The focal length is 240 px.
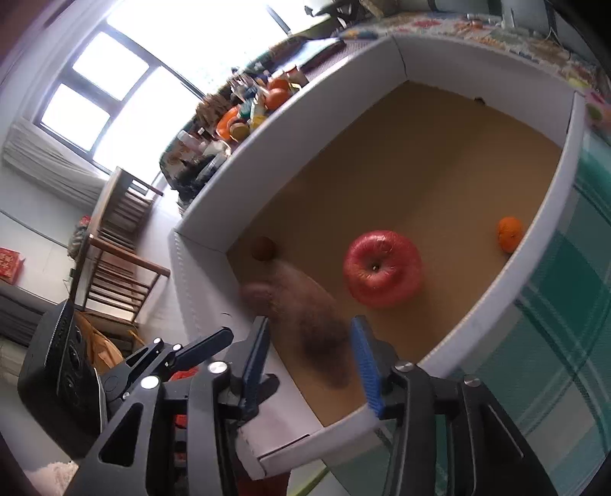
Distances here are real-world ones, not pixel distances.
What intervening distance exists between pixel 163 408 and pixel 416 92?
43.2cm

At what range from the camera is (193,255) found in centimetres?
28.2

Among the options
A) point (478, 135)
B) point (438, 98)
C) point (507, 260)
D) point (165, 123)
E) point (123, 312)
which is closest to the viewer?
point (507, 260)

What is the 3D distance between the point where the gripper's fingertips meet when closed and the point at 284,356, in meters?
0.129

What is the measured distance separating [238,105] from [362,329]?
2.790ft

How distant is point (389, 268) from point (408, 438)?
0.125 m

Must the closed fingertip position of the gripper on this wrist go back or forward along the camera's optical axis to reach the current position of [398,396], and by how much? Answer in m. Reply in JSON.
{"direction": "back", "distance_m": 0.063}

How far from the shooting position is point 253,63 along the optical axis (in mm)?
817

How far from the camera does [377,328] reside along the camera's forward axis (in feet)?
0.652

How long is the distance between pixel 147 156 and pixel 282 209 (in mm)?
2811

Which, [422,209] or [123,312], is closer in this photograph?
[422,209]

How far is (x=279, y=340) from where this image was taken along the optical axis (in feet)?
0.809

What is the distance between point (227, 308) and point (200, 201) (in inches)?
5.49

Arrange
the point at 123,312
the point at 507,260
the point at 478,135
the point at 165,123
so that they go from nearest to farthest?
the point at 507,260 < the point at 478,135 < the point at 123,312 < the point at 165,123

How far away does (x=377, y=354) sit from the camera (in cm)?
8.6

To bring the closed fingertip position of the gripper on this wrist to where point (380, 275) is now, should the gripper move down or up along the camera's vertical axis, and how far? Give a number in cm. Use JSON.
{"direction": "up", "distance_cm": 2.7}

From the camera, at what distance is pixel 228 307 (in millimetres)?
262

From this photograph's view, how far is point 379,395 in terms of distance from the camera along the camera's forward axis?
0.069 metres

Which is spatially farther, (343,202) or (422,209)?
(343,202)

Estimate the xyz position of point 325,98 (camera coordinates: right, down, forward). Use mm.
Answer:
(22, -218, 258)

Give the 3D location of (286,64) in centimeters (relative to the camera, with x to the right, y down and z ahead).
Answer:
(-9.7, -85.4, 74.5)

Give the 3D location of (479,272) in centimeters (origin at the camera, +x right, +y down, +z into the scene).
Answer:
(14.8, 0.9, 16.5)

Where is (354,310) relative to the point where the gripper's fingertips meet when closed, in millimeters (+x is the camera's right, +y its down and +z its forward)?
(41, 8, 87)

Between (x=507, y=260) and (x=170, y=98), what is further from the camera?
(x=170, y=98)

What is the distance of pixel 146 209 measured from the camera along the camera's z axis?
2.380 metres

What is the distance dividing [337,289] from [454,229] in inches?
5.13

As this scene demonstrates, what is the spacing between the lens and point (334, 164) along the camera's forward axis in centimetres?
29.3
